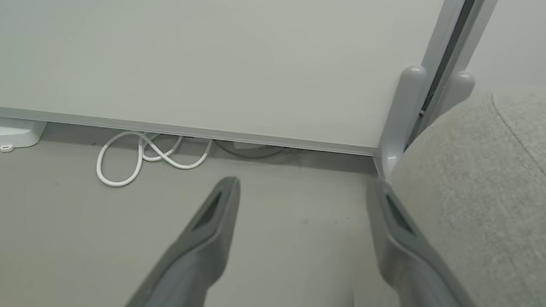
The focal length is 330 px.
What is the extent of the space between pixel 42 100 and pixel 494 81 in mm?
763

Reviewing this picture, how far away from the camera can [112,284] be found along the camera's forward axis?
1.451 ft

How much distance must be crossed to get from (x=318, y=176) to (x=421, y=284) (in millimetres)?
573

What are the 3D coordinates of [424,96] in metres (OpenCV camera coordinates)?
(0.255, -0.097, 0.526)

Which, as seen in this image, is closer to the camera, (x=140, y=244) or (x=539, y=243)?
(x=539, y=243)

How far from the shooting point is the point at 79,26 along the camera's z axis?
50.8cm

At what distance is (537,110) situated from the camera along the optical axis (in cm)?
18.0

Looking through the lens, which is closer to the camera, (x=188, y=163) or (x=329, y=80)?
(x=329, y=80)

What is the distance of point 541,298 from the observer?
10.8 centimetres

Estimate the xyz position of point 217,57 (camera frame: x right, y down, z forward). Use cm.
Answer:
(-8.5, -14.8, 51.8)

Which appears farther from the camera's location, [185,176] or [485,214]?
[185,176]

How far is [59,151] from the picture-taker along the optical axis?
649 mm

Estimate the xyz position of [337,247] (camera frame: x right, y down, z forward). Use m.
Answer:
(0.103, 0.151, 0.507)

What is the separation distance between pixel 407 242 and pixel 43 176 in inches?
26.56

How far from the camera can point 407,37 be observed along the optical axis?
0.469 meters

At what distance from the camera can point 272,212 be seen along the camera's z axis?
560 millimetres

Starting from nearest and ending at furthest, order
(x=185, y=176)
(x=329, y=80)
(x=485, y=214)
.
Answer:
(x=485, y=214) → (x=329, y=80) → (x=185, y=176)

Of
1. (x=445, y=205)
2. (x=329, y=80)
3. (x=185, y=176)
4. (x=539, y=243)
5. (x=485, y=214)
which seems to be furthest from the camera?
(x=185, y=176)

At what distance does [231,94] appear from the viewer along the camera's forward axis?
1.819 feet

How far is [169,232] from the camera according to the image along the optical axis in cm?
51.6

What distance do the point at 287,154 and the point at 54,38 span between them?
43.4 centimetres

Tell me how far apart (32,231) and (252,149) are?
387mm

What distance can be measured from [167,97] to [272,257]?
317 millimetres
